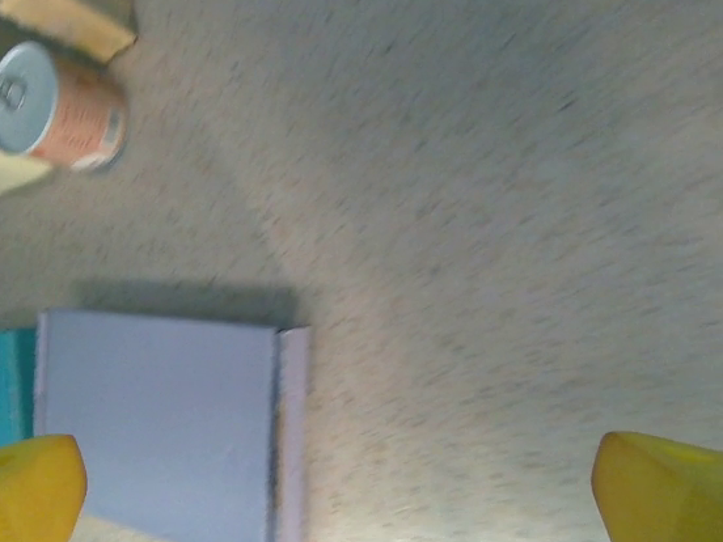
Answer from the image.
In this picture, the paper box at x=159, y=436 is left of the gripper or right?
left
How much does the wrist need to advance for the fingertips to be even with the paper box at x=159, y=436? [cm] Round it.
about 16 cm
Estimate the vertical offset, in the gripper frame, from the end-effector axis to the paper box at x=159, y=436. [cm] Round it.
down by 15 cm
